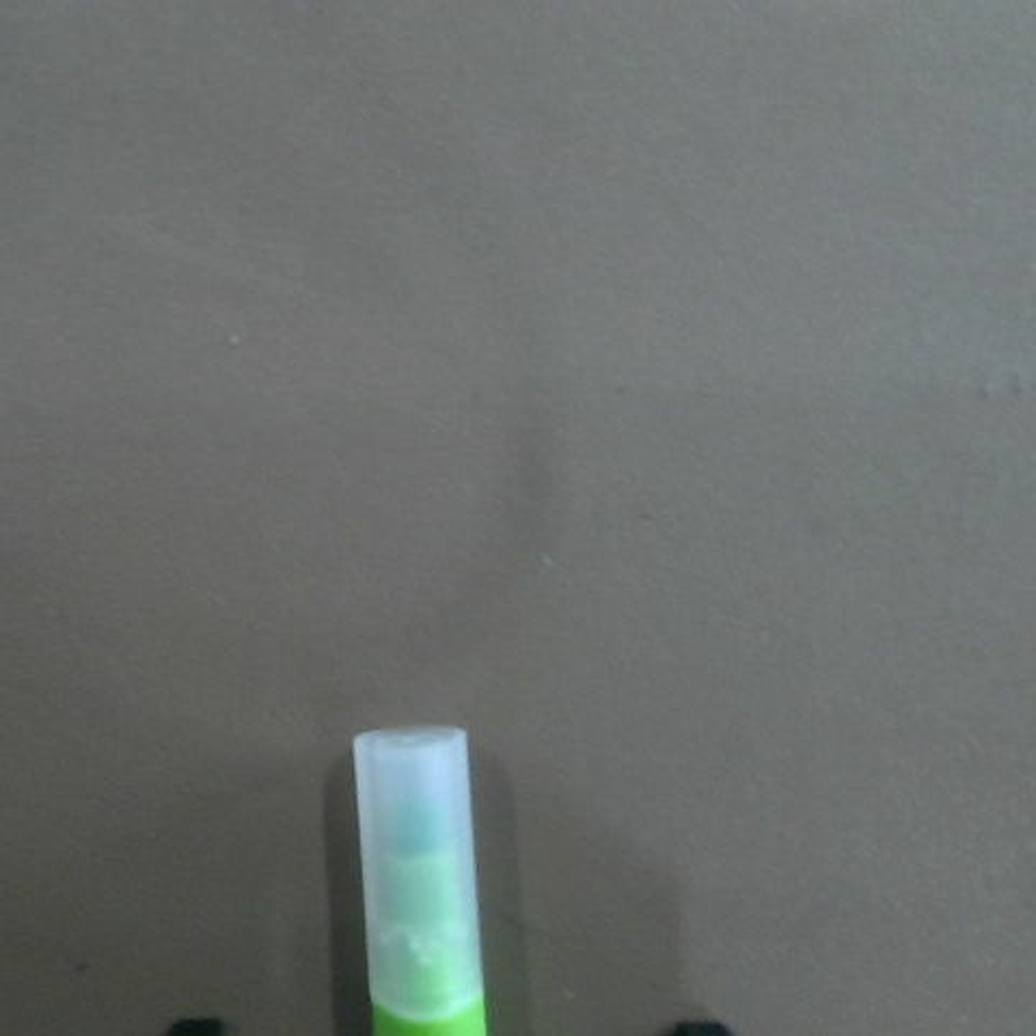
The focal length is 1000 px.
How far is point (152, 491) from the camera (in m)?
0.148
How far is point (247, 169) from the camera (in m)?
0.151
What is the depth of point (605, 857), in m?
0.147
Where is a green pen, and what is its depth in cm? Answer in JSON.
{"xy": [411, 767], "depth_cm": 13.8}
